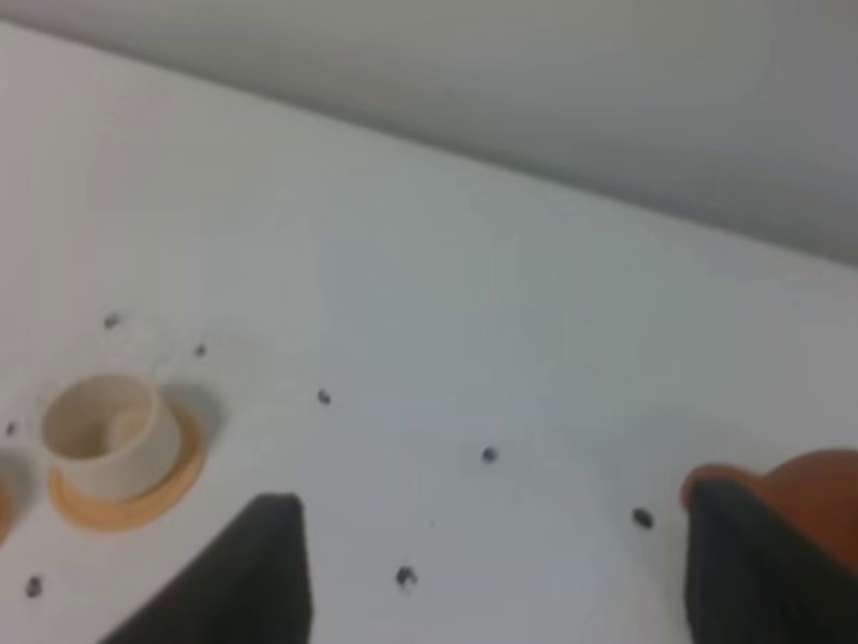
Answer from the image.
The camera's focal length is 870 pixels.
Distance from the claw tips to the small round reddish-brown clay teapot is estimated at 26 cm.
